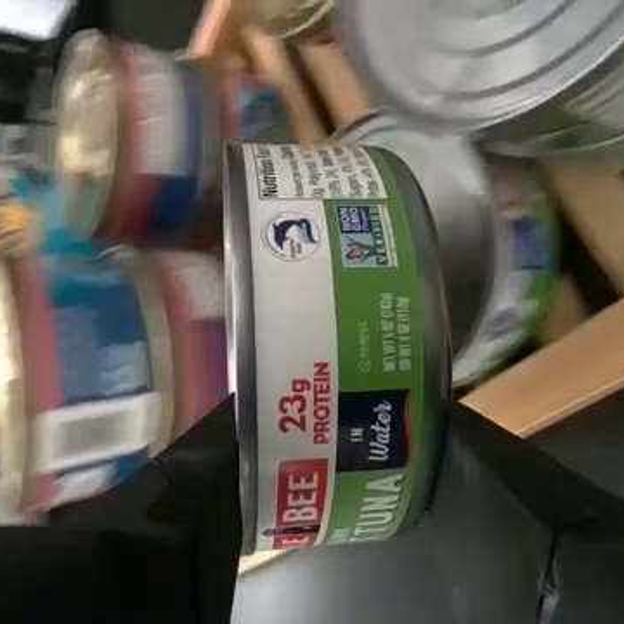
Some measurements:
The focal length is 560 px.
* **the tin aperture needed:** 3 centimetres
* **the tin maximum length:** 7 centimetres
